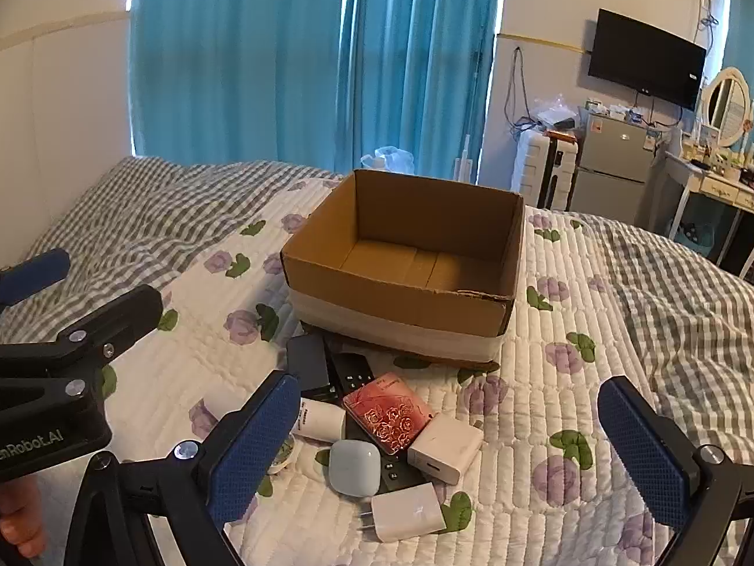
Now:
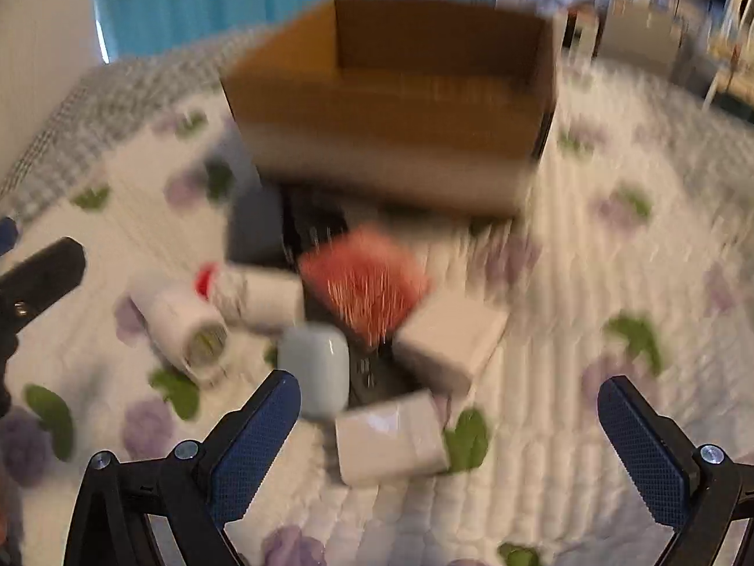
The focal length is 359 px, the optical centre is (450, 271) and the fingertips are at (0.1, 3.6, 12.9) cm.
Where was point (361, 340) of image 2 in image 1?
[386, 449]
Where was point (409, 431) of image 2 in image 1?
[419, 506]
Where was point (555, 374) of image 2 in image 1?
[515, 471]
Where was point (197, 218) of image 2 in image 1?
[252, 348]
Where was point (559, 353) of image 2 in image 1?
[518, 458]
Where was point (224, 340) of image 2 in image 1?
[291, 448]
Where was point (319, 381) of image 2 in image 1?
[359, 476]
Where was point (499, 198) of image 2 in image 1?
[478, 359]
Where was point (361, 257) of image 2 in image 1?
[384, 394]
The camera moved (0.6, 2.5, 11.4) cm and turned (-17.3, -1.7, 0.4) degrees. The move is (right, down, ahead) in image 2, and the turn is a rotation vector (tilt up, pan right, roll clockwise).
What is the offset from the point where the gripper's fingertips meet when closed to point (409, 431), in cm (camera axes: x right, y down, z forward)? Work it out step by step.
Same point in image 1: (419, 506)
Lens distortion: too large to triangulate
Estimated depth ≈ 16.1 cm
Right of the camera ≈ -2.0 cm
Down from the camera ≈ 7.7 cm
Offset = (right, down, depth) − fingertips = (-2.0, 7.7, 16.1) − (0.1, 3.6, 12.9) = (-2.1, 4.1, 3.2) cm
Between the fingers? no
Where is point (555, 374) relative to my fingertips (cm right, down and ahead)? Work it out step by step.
Same point in image 1: (515, 471)
Lens distortion: too large to triangulate
Estimated depth ≈ 19.0 cm
Right of the camera ≈ 5.9 cm
Down from the camera ≈ 5.8 cm
Offset = (right, down, depth) − fingertips = (5.9, 5.8, 19.0) − (0.1, 3.6, 12.9) = (5.8, 2.2, 6.1) cm
Between the fingers? no
